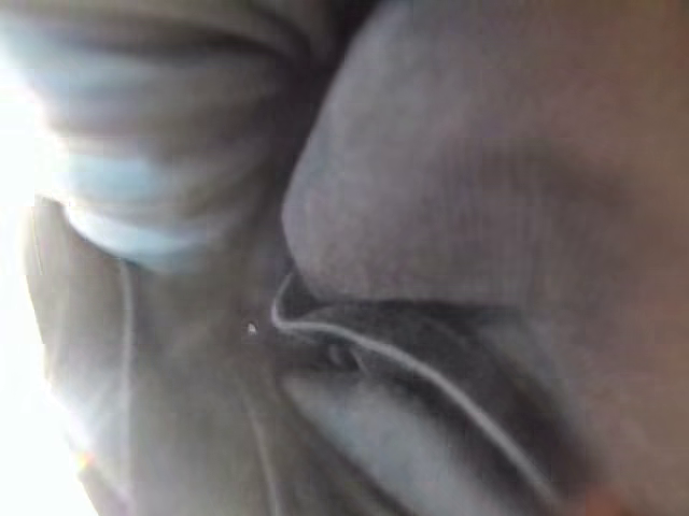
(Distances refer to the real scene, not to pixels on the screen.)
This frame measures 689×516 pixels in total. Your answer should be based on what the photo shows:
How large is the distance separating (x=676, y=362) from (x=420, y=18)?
0.08m

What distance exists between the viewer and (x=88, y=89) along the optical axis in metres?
0.05

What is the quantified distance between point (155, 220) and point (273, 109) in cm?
3.1

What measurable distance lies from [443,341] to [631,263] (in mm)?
26

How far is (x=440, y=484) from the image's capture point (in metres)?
0.05

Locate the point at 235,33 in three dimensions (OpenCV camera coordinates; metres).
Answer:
(-0.013, -0.034, 0.048)

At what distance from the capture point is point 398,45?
0.07 metres

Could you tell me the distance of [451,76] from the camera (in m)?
0.07

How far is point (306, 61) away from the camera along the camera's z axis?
0.185 feet

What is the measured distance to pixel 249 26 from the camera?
0.177 feet

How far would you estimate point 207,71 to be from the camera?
0.164 ft

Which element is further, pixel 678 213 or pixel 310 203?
pixel 310 203

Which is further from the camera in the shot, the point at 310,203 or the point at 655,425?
the point at 310,203

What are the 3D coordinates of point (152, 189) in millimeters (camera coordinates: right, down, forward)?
(-32, -15, 62)

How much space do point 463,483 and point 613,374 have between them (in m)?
0.03

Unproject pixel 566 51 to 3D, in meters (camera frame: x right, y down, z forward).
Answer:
(0.045, -0.042, 0.064)

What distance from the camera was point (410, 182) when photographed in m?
0.05

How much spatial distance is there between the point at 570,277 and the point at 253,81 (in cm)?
5.5

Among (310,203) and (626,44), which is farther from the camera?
(310,203)

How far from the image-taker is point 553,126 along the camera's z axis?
4.3 cm

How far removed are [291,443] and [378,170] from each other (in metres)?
0.06
